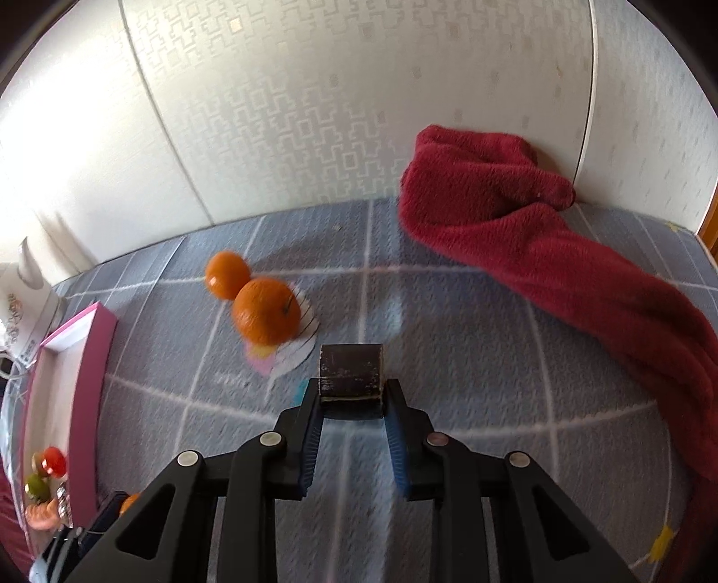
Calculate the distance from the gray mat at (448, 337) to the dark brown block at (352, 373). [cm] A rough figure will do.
6 cm
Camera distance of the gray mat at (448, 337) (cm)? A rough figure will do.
15 cm
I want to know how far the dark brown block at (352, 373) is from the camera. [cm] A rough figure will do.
11 cm
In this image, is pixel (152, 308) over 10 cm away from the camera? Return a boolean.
true
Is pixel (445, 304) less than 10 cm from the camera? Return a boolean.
false
